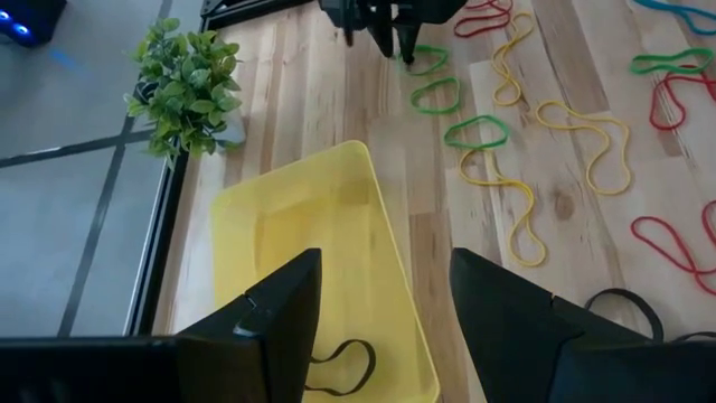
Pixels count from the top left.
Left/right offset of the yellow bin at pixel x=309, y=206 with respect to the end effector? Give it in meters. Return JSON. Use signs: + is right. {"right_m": -0.074}
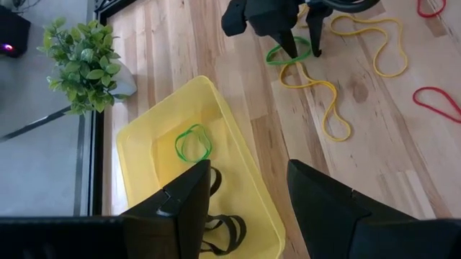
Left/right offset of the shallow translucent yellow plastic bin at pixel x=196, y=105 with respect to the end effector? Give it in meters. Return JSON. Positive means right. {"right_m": -0.071}
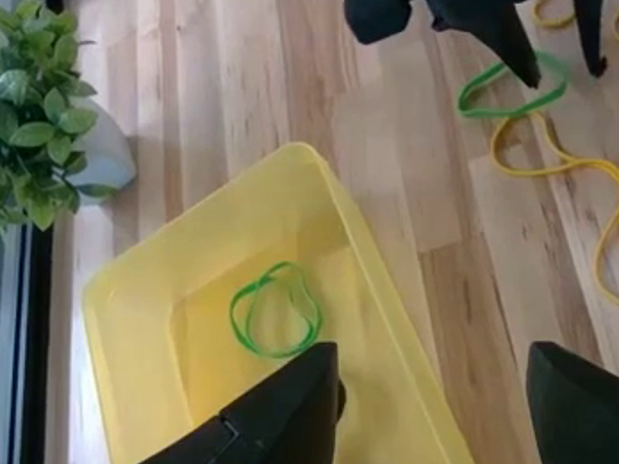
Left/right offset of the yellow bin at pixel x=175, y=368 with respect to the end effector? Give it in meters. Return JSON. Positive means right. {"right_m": -0.164}
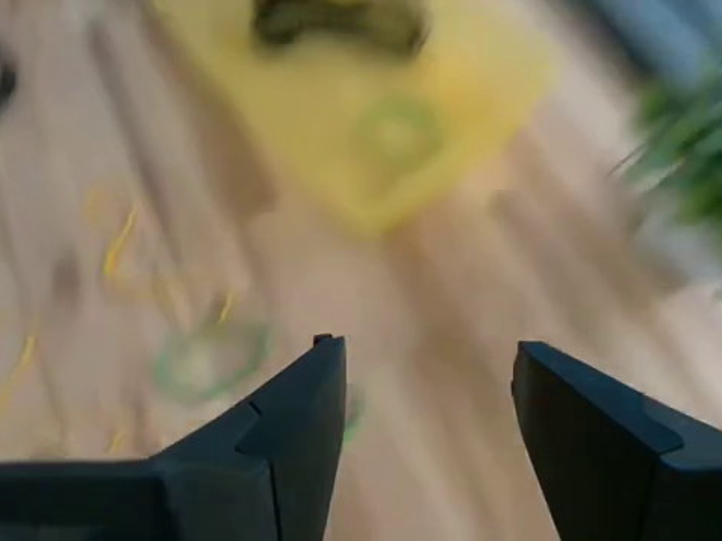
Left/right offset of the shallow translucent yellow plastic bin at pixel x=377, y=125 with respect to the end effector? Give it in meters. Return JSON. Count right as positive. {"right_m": -0.020}
